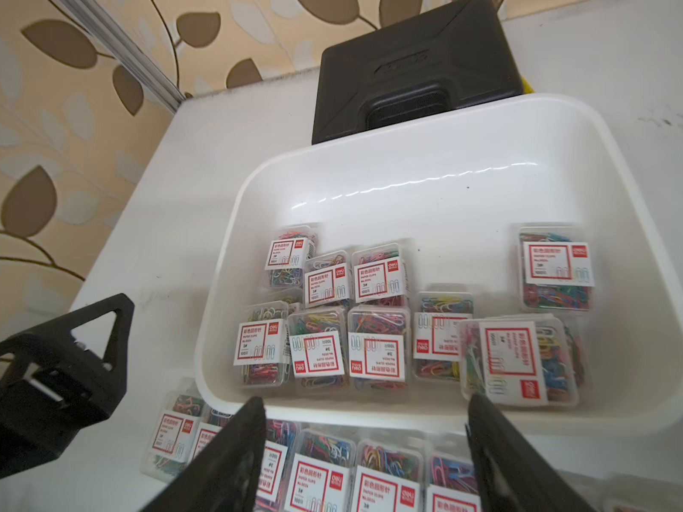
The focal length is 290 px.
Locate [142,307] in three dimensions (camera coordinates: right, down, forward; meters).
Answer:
(-0.284, 0.069, 0.438)

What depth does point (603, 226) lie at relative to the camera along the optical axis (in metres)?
0.206

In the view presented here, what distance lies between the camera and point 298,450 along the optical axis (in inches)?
9.70

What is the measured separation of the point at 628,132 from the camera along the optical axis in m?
0.264

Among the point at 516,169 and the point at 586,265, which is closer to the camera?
the point at 586,265

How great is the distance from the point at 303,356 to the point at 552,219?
10.19 inches

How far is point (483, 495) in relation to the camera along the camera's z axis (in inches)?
3.35

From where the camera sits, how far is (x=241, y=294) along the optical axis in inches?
12.81

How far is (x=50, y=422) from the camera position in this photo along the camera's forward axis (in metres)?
0.200

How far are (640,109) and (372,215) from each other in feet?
0.974

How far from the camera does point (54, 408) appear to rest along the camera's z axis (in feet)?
0.667

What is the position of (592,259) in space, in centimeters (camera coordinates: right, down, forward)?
(20.6, 0.3, 21.9)

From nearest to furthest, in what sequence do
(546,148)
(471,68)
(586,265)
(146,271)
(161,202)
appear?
(586,265)
(546,148)
(471,68)
(146,271)
(161,202)

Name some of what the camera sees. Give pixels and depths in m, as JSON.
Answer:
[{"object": "black hard case", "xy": [413, 66], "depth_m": 0.332}, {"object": "white storage box", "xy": [434, 190], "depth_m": 0.316}]

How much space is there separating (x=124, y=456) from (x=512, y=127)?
520mm

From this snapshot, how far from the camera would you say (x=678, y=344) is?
0.144m

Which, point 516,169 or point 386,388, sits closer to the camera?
point 386,388

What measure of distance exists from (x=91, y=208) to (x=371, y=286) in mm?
655
